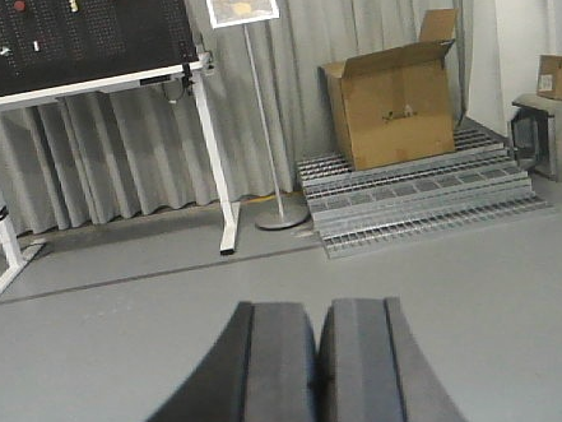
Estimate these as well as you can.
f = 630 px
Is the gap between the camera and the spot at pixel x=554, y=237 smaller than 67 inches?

Nope.

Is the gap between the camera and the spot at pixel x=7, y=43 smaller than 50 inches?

Nope.

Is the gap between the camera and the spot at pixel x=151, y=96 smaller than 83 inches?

Nope.

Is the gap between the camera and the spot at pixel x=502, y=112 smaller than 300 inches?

Yep.

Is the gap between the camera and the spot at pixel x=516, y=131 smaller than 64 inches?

Nope.

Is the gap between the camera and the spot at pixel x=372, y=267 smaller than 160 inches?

Yep.

